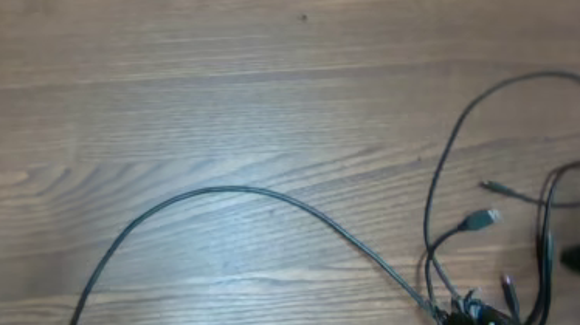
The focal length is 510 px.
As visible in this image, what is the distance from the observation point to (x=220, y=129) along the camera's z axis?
1.753 feet

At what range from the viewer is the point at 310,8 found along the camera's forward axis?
1.970ft

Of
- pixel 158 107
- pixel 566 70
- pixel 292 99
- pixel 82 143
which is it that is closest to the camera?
pixel 82 143

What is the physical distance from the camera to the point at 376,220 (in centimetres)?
56.0

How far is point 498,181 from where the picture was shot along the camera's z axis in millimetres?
613

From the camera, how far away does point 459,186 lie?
0.598 metres

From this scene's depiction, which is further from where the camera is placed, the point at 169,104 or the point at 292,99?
the point at 292,99

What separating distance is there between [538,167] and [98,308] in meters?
0.514

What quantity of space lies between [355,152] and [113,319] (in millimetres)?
306

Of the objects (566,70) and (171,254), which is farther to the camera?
(566,70)

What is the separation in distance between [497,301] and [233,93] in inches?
14.08

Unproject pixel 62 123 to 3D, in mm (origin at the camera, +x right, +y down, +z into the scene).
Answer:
(-233, -40, 488)

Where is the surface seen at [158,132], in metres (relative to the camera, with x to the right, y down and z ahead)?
(-0.138, -0.032, 0.514)

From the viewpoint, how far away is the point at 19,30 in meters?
0.496

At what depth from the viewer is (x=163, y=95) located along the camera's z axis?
20.67 inches

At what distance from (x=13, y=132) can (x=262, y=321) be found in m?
0.313

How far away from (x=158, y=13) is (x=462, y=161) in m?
0.383

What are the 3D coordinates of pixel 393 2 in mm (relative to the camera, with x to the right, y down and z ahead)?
(123, -197, 634)

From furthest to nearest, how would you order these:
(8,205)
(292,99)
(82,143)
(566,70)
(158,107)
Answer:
1. (566,70)
2. (292,99)
3. (158,107)
4. (82,143)
5. (8,205)

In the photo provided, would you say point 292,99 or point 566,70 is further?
point 566,70

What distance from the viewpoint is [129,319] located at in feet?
1.524

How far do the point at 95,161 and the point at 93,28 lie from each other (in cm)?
15.0

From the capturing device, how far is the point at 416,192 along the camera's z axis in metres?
0.581
